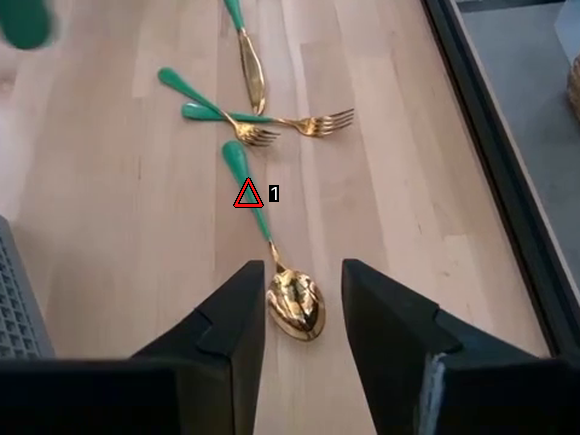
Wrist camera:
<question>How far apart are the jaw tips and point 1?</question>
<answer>approx 9.8 in</answer>
